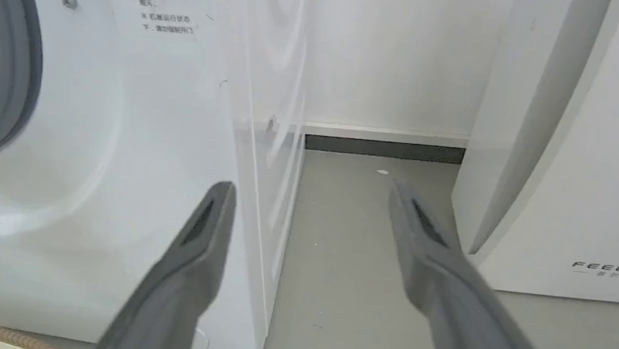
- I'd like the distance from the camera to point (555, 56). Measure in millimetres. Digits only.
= 403
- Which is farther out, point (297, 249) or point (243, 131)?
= point (297, 249)
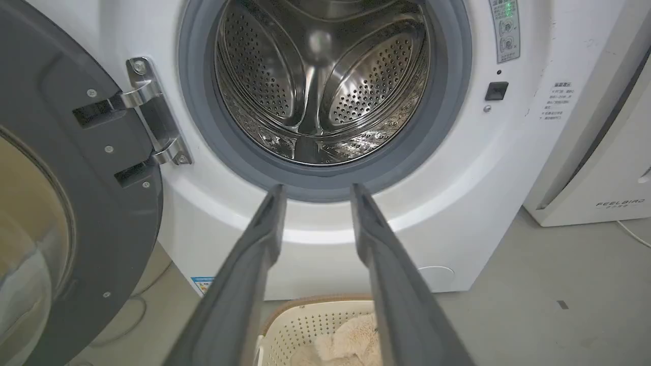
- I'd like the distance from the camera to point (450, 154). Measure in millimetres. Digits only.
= 349
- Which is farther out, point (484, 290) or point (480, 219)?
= point (484, 290)
